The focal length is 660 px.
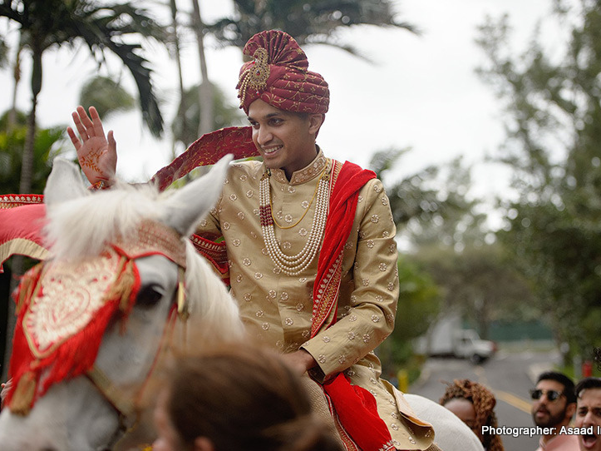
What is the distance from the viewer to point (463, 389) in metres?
5.71

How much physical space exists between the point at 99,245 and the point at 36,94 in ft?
20.1

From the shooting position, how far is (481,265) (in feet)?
155

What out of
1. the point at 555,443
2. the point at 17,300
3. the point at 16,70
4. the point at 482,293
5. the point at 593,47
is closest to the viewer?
the point at 17,300

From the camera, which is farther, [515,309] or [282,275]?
[515,309]

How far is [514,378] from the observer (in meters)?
32.8

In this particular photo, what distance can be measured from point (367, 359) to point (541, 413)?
3.66m

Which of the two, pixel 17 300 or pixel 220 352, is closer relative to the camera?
pixel 220 352

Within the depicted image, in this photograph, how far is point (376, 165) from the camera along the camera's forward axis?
1374 centimetres

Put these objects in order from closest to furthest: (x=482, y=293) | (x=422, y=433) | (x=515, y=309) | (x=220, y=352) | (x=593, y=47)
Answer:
(x=220, y=352)
(x=422, y=433)
(x=593, y=47)
(x=482, y=293)
(x=515, y=309)

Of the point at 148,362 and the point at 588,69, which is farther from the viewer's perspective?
the point at 588,69

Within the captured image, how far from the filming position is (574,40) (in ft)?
89.0

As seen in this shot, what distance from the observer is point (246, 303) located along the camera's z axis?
9.18 feet

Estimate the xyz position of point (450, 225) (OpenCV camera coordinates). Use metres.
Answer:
(12.77, 0.03, 55.72)

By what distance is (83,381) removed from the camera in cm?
164

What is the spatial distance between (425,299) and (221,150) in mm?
29892

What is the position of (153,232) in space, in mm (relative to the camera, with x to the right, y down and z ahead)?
(-423, 20, 1898)

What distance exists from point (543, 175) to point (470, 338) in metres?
20.5

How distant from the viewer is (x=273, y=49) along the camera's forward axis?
2.93 metres

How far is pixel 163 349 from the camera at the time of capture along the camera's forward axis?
70.4 inches

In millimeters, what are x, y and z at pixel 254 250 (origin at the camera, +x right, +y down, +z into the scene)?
(-200, 107, 2874)

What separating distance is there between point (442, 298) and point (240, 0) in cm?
3561

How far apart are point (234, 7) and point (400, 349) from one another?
72.3ft
